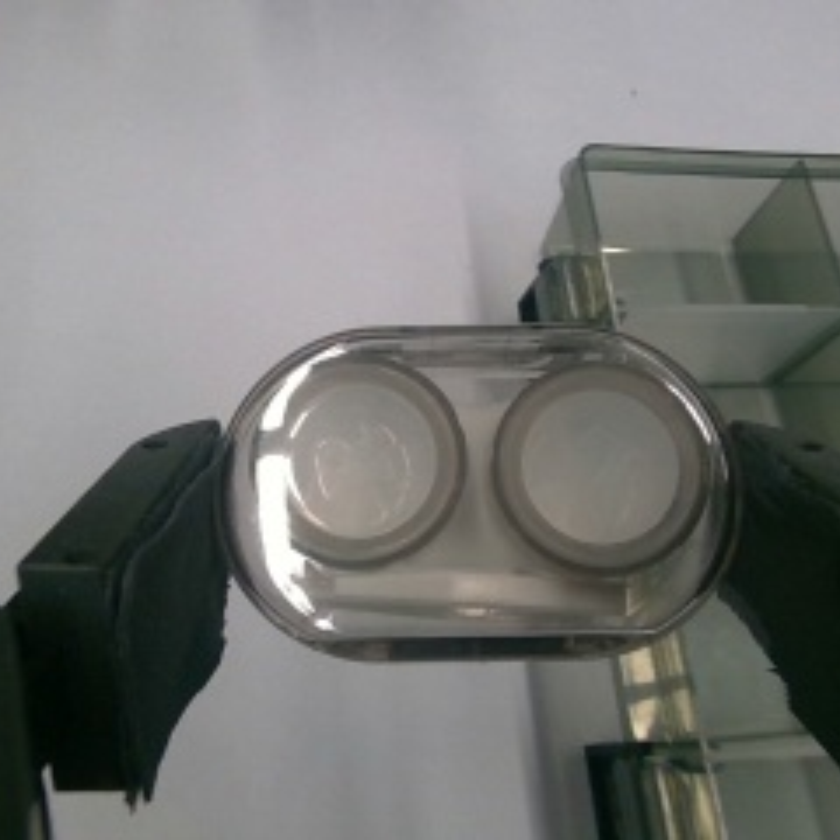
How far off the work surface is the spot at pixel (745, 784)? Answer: 0.0 cm
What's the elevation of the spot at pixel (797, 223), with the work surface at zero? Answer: 3.5 cm
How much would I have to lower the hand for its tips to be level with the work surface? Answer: 8.4 cm
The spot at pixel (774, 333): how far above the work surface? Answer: 3.2 cm
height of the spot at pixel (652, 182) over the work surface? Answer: 3.3 cm
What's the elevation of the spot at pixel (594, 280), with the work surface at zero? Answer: 4.0 cm
